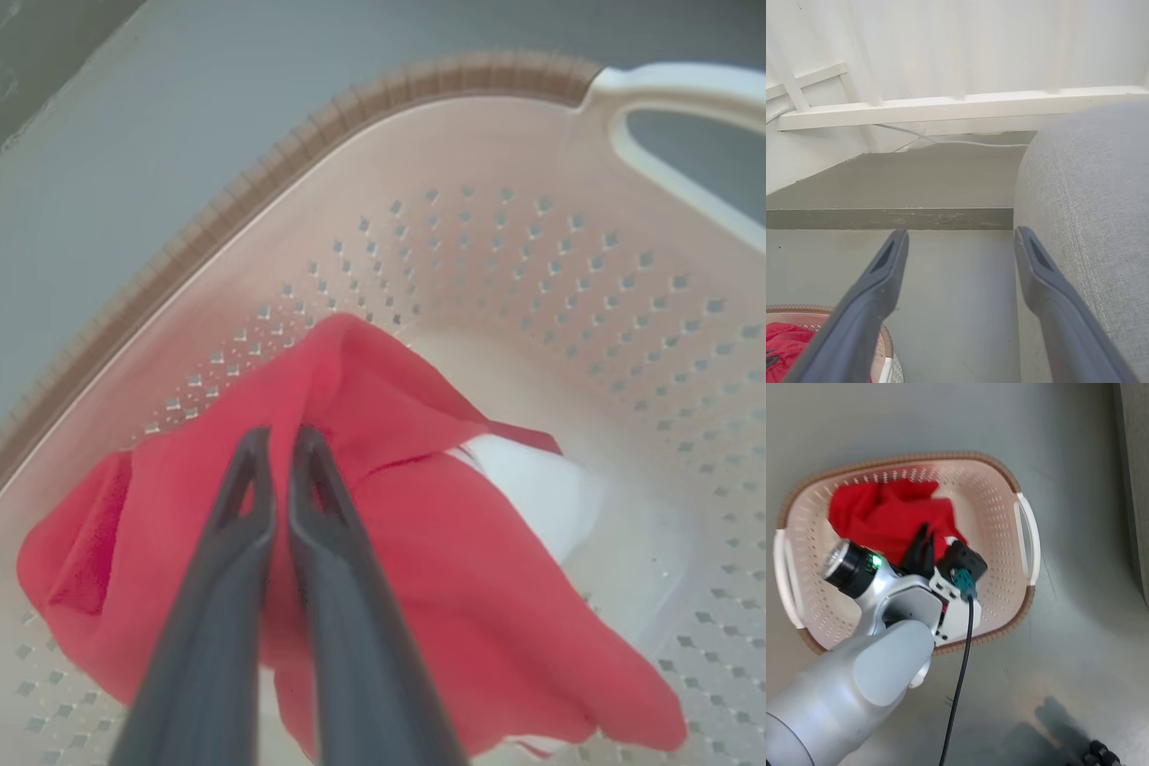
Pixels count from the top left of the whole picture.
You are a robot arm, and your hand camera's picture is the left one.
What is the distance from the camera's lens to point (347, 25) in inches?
14.89

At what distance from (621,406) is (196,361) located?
0.642 feet

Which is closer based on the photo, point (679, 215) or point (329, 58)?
point (679, 215)

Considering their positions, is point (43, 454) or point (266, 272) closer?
point (43, 454)

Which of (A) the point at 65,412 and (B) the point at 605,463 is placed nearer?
(A) the point at 65,412

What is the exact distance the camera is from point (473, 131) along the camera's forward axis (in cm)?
19.3

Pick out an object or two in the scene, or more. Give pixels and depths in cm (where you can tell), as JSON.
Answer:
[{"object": "basket wall", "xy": [587, 265], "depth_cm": 22.3}, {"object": "clothing", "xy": [451, 536]}]

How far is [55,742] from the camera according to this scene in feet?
0.612

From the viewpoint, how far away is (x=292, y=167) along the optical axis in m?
0.188

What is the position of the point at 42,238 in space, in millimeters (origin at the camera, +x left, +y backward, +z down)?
(248, -372, -108)

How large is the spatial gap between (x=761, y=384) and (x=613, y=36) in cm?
26.1

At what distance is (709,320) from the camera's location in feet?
0.649

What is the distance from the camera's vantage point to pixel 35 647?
197 mm

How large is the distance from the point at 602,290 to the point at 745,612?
0.419ft

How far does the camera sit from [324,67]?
37.3cm

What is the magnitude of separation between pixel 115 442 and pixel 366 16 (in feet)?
1.103

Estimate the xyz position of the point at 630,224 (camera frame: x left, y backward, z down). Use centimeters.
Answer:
(-8.0, -19.2, -5.1)

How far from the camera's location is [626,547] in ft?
0.921
